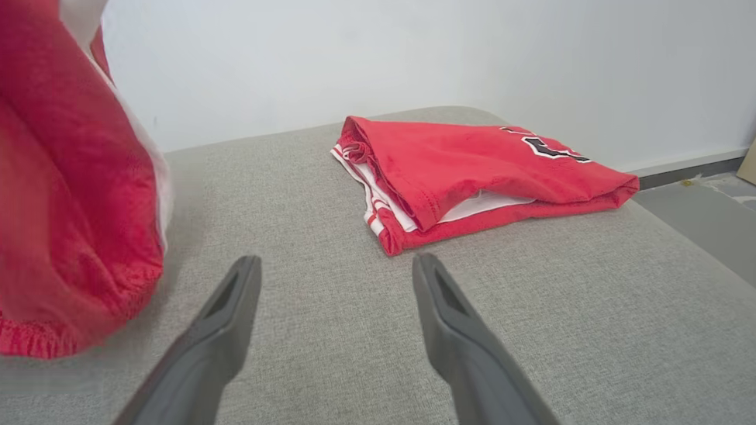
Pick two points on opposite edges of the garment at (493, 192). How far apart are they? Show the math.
Real size: about 20.6 cm
Edges: (364, 185), (624, 201)
Size in pixels = sqrt((624 - 364)^2 + (201 - 185)^2) = 260 px
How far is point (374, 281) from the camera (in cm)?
24.8
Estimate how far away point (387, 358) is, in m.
0.208
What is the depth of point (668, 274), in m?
0.242
